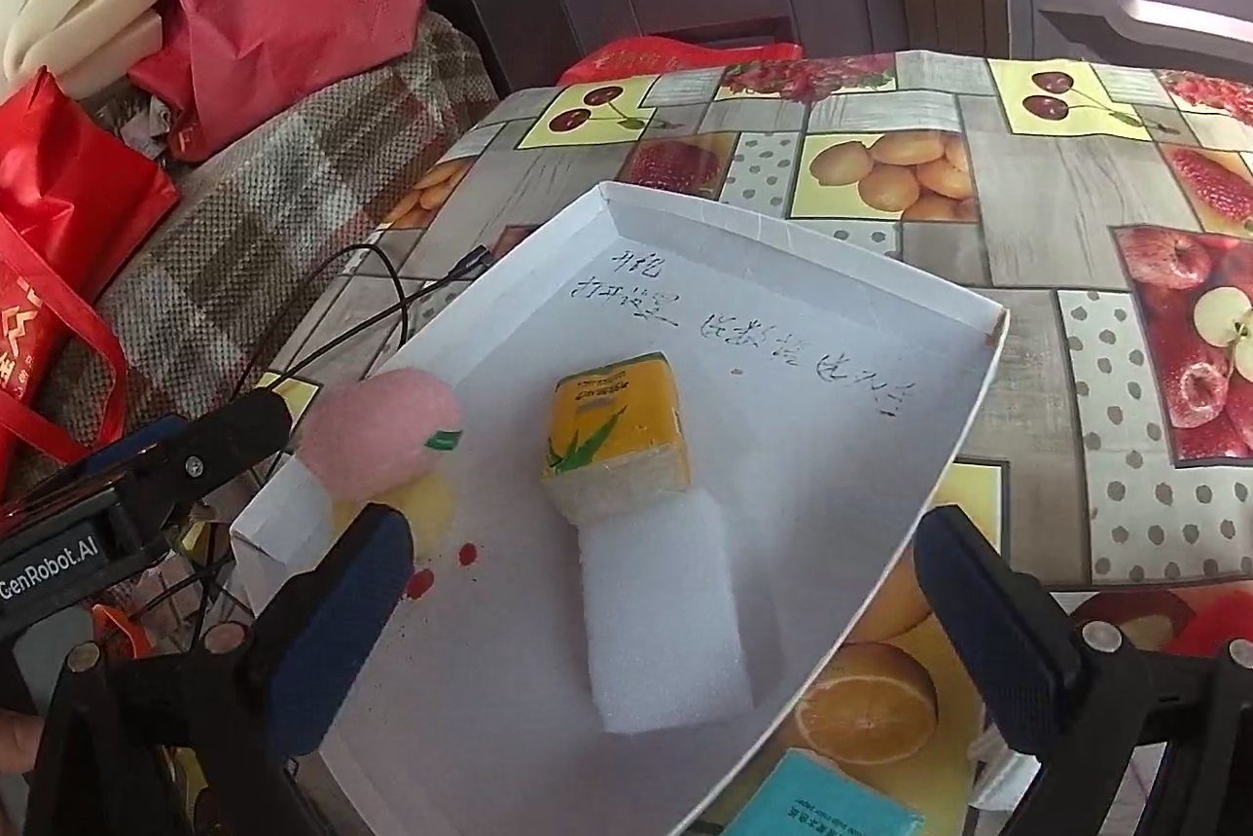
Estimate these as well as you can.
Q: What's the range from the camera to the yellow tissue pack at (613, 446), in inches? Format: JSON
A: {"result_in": 8.6}
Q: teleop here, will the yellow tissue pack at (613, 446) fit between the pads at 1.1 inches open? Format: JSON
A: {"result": false}
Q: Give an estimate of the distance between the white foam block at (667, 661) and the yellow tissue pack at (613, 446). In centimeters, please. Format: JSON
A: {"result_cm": 8.1}
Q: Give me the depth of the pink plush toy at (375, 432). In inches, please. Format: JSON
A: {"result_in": 9.2}
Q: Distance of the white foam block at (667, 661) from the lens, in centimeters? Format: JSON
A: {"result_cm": 18.4}
